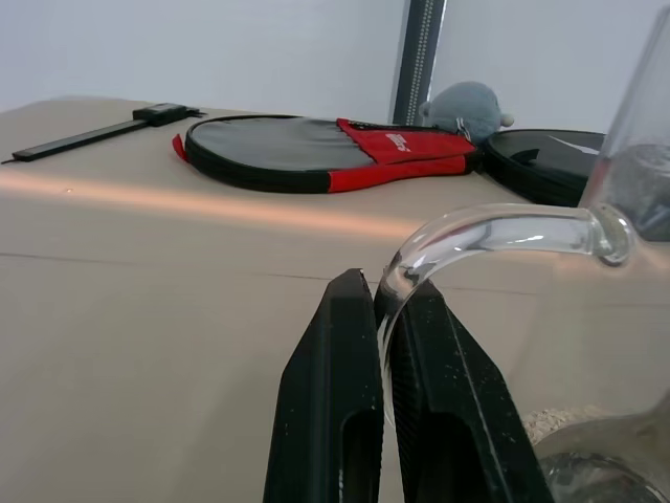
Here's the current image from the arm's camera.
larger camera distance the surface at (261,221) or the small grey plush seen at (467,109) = the small grey plush seen at (467,109)
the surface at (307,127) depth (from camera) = 16.6 inches
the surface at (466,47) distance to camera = 27.5 inches
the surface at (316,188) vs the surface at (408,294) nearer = the surface at (408,294)
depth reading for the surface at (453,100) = 17.5 inches
